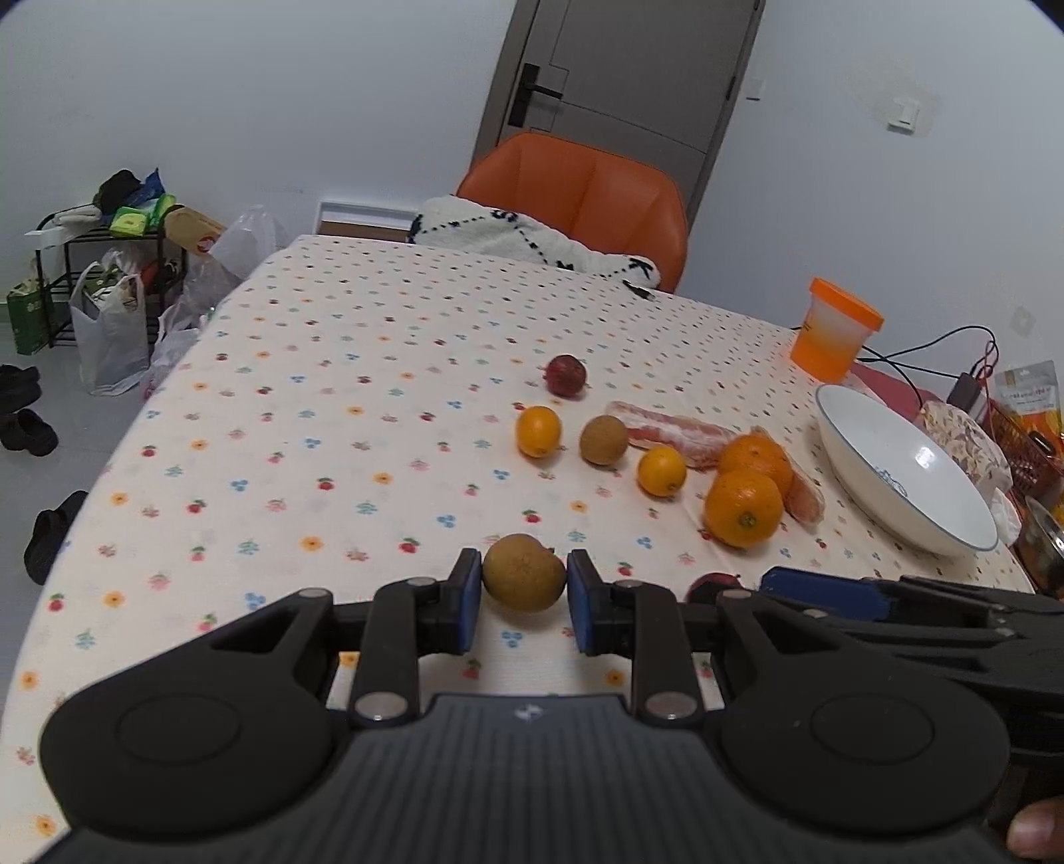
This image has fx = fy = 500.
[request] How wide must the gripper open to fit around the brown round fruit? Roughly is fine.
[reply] 27 millimetres.
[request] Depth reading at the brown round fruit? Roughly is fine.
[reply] 147 millimetres.
